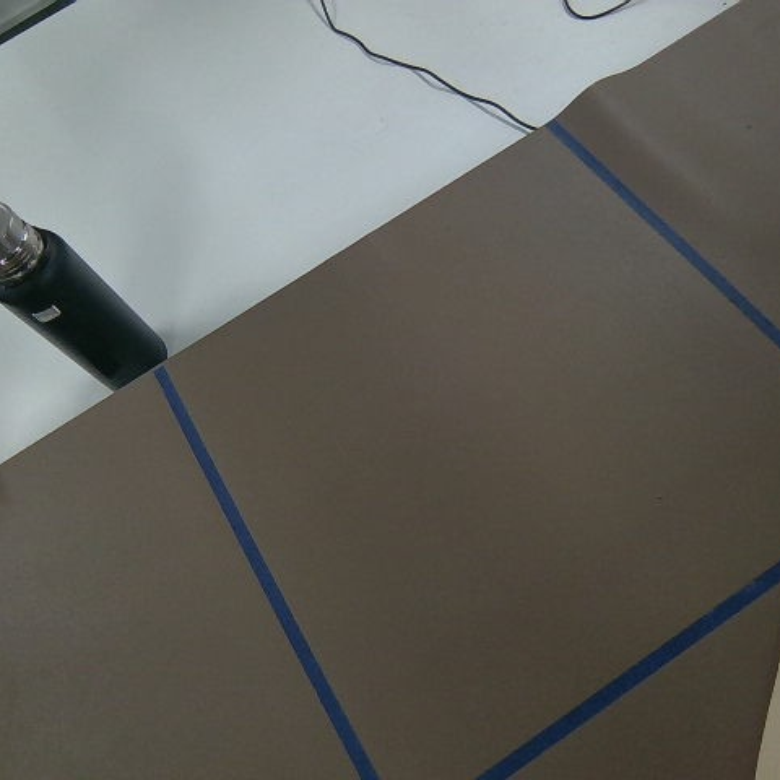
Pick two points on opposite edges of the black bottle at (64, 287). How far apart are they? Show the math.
Physical size ≈ 6.8 cm
Edge pixels: (27, 324), (87, 265)
Apparent size = √((87 − 27)² + (324 − 265)²) = 84 px
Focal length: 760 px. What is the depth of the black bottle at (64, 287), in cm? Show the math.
Depth = focal length × physical size / apparent size = 760 × 6.8 / 84 = 61.5 cm
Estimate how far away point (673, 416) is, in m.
0.539
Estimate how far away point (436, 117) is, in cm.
83.5
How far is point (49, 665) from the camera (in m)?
0.543
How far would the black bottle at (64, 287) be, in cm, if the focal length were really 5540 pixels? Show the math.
Depth = focal length × physical size / apparent size = 5540 × 6.8 / 84 = 448.5 cm
